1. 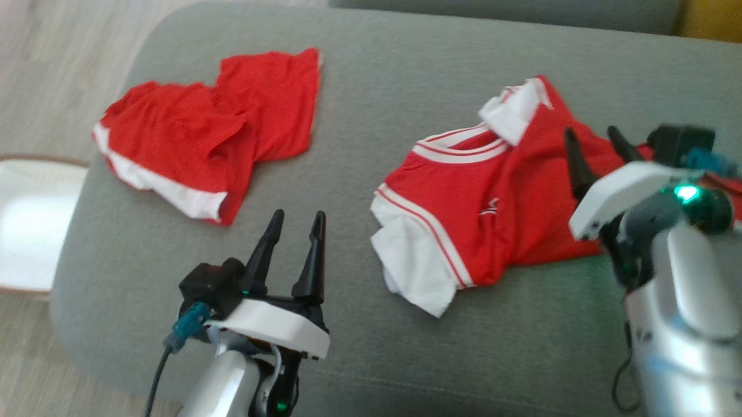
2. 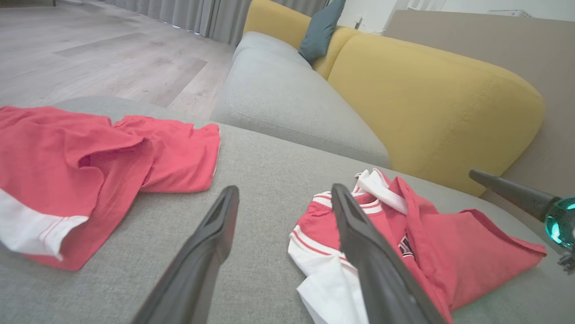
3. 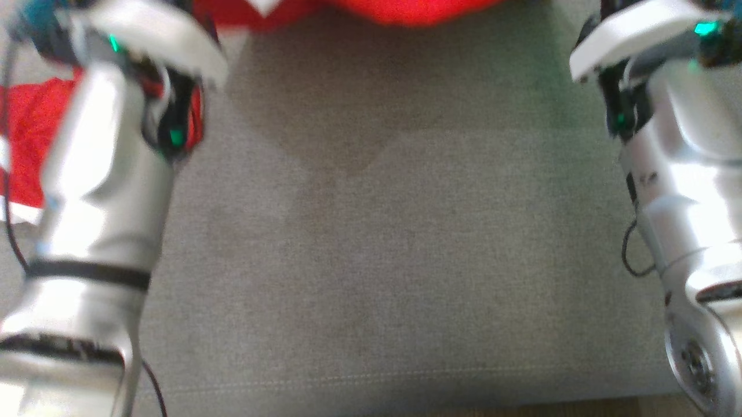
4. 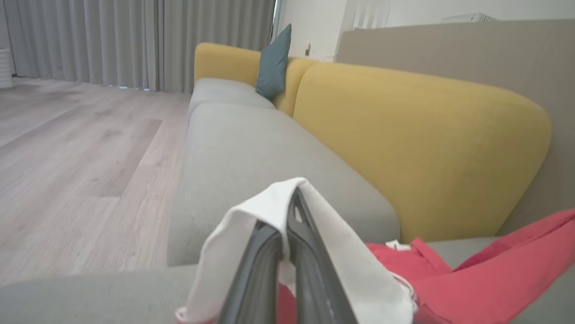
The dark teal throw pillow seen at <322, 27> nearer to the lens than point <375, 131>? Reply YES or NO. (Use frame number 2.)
NO.

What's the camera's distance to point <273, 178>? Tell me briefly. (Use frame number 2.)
Roughly 0.326 meters.

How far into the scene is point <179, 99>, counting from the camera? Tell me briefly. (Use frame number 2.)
1.309 meters from the camera.

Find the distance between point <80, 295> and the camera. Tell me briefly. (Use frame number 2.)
Depth: 0.147 meters.

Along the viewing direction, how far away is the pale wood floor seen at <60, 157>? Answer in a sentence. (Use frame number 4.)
It's 1.166 meters away.

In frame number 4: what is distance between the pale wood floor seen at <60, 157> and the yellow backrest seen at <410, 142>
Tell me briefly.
Around 1.599 meters.

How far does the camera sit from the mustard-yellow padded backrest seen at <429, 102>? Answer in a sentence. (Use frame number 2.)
The mustard-yellow padded backrest seen at <429, 102> sits about 0.723 meters away.

